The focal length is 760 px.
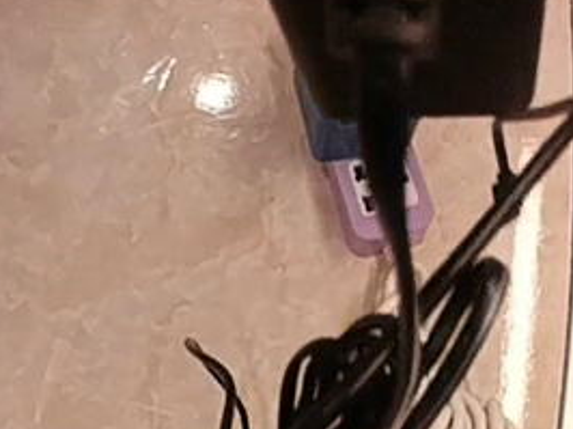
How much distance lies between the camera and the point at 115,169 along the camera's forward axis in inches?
18.39

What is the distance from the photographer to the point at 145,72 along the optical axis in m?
0.493

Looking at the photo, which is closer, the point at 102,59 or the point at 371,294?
the point at 371,294

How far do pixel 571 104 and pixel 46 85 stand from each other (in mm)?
350

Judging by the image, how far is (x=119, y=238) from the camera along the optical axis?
45.0cm

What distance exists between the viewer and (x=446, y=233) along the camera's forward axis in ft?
1.497

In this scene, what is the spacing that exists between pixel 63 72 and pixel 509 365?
1.121ft

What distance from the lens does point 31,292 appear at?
1.434 ft

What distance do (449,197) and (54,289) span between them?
245 mm

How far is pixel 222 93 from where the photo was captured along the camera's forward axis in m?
0.487

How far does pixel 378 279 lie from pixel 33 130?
0.240 metres

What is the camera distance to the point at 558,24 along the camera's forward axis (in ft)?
1.687

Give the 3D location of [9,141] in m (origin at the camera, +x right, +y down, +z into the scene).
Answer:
(-0.180, -0.048, 0.474)

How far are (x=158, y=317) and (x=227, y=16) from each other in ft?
0.700

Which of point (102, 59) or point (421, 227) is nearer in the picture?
point (421, 227)

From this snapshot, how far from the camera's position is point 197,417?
0.412 metres

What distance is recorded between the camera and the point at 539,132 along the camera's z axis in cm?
48.1

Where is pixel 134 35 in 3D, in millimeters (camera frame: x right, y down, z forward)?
(-103, -123, 504)

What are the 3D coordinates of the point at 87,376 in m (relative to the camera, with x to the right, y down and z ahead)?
(-0.113, 0.093, 0.419)

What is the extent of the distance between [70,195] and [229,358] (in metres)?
0.143
